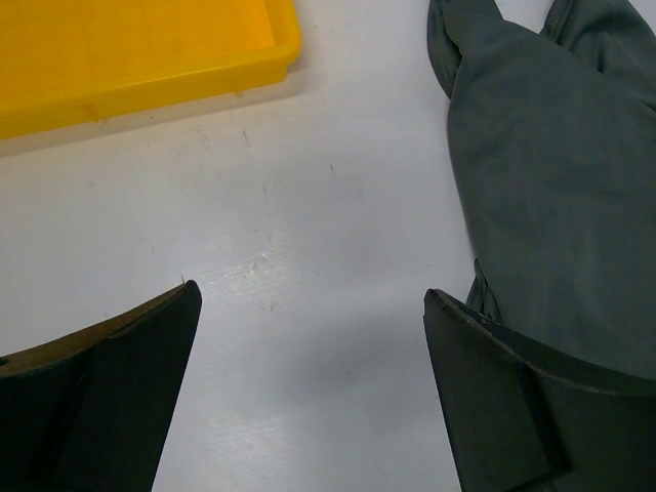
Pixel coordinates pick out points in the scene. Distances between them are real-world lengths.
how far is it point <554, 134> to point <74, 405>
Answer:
430 mm
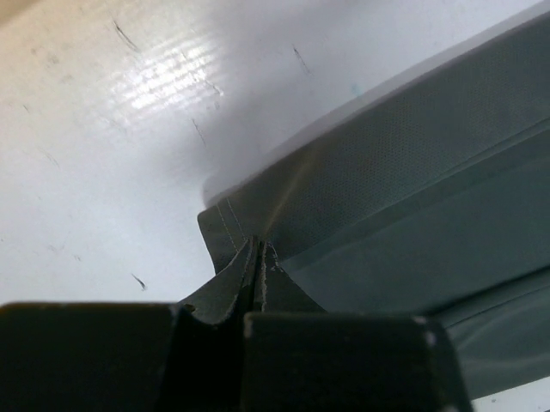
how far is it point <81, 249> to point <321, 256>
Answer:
148 mm
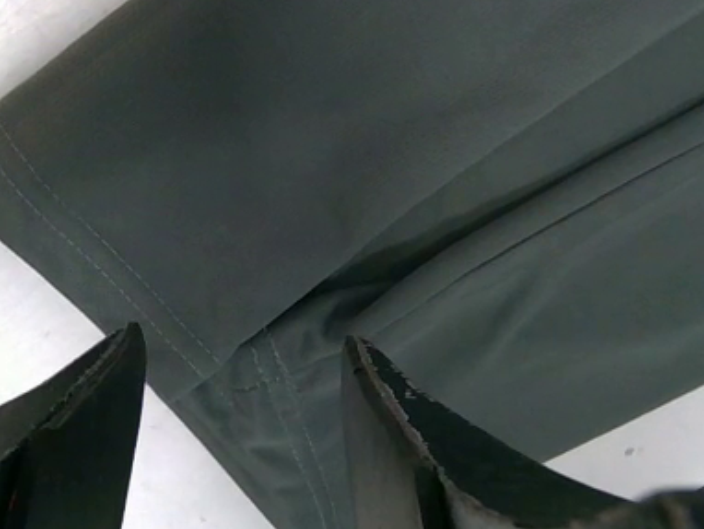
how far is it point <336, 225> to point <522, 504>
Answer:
150 mm
